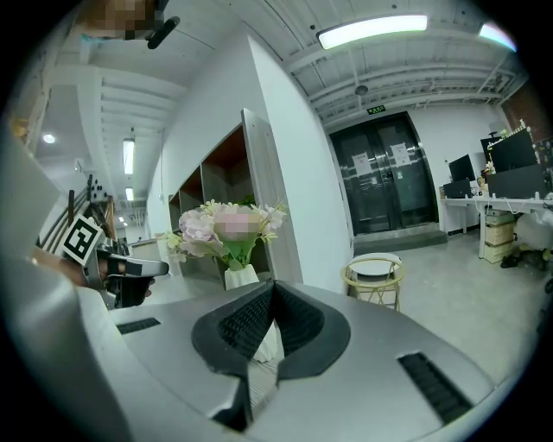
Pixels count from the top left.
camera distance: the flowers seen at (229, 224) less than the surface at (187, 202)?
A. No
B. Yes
B.
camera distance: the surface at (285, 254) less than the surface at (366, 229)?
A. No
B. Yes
B.
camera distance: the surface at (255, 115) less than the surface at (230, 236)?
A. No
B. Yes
A.
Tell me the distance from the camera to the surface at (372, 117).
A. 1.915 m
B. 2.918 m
A.
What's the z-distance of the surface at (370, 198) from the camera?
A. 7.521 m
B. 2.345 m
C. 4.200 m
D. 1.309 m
B.
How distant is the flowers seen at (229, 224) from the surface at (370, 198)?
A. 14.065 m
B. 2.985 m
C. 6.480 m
B.
